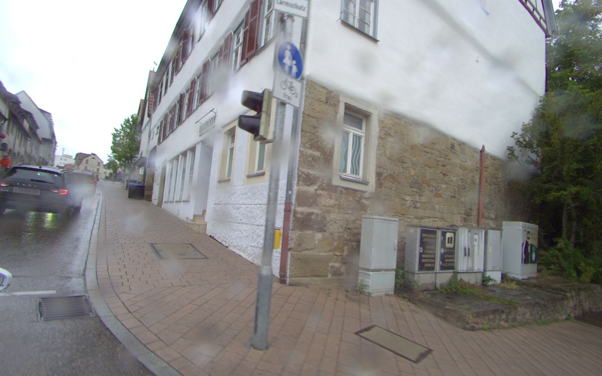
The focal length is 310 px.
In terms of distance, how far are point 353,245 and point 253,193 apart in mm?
2497

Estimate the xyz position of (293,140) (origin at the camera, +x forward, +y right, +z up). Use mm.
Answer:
(5619, -167, 978)

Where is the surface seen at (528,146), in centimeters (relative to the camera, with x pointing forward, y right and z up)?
(1163, 851, 180)

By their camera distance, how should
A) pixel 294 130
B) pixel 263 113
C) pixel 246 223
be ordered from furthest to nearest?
1. pixel 246 223
2. pixel 294 130
3. pixel 263 113

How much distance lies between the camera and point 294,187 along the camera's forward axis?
18.5ft

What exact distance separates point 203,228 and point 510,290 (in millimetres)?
8780

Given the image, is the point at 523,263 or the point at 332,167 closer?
the point at 332,167

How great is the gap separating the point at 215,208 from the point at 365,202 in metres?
4.62

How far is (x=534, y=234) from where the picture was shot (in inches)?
370

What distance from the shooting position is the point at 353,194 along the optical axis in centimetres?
640

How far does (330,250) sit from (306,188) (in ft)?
4.25

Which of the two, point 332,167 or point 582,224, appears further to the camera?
point 582,224

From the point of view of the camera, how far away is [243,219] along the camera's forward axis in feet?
24.3

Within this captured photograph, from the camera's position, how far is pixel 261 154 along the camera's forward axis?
755cm

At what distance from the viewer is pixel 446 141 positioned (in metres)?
8.57

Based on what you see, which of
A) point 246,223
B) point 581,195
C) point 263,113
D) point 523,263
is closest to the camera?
point 263,113

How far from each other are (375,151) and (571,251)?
24.4 feet

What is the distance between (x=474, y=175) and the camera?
31.2 ft

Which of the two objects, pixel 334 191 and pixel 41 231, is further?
pixel 41 231

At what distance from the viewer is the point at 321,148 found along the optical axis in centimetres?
591

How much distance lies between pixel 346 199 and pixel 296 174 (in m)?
1.27

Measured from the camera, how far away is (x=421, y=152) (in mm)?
7846

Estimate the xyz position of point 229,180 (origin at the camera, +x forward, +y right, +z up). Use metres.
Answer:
(8.35, -1.98, 0.42)
